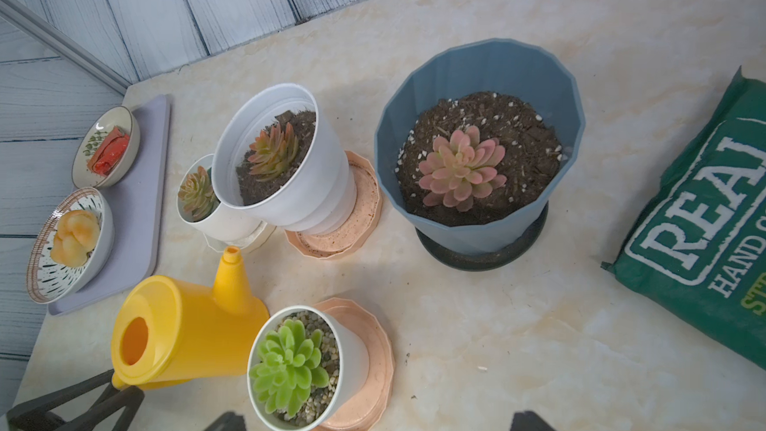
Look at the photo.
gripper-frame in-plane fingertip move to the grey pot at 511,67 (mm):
right by 94 and up by 104
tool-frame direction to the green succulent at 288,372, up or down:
down
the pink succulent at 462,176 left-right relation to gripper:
right
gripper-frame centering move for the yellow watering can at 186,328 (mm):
left by 170 and down by 84
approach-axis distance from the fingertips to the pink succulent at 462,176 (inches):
5.7
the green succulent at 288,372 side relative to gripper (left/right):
left
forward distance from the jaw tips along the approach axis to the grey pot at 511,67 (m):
0.182
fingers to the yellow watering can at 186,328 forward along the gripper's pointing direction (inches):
5.3
